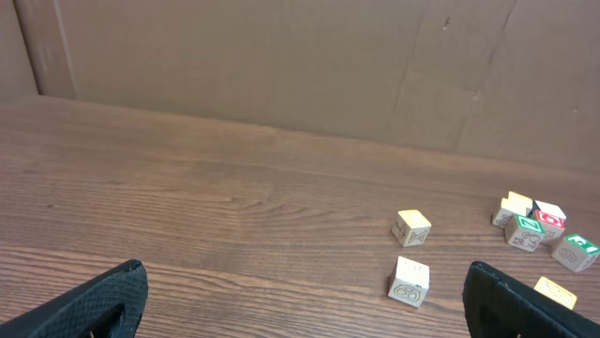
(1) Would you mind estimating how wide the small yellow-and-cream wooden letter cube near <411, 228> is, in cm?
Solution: 3.7 centimeters
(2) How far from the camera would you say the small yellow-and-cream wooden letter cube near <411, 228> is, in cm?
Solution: 34.9 centimeters
